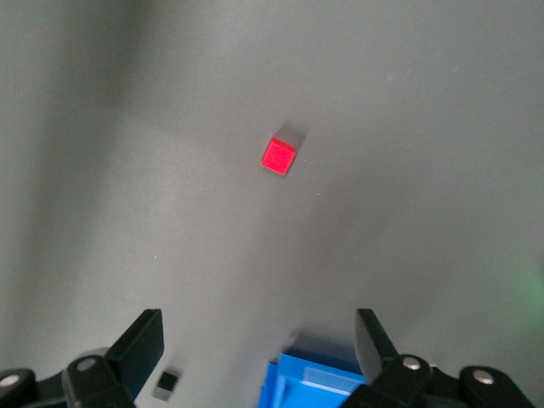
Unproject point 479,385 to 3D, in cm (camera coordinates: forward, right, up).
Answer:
(9.1, 5.8, -5.1)

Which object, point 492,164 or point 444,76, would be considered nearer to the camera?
point 444,76

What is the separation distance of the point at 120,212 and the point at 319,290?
358 millimetres

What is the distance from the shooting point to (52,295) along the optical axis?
1.932 ft

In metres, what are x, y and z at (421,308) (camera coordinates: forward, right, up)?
(0.595, 0.267, -0.189)

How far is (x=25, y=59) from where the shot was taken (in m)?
0.43

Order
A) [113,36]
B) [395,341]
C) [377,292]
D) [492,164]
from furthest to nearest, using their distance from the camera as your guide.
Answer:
[395,341]
[377,292]
[492,164]
[113,36]

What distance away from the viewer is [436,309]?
1.951ft

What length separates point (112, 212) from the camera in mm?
521

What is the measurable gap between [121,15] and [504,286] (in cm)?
72.7

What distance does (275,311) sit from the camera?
1.971ft

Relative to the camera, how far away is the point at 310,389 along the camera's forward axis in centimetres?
63.7

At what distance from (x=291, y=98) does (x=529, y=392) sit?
2.520ft

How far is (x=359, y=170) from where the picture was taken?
0.49 metres

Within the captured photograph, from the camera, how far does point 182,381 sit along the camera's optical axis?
26.61 inches

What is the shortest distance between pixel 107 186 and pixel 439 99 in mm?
499

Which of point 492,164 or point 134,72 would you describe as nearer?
point 134,72

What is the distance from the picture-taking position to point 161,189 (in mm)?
505

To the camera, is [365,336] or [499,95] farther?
[499,95]

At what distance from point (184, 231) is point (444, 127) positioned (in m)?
0.42

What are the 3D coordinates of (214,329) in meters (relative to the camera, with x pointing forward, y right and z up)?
(0.620, -0.113, -0.235)

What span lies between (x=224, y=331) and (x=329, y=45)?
0.51 meters

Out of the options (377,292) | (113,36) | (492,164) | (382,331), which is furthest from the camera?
(377,292)
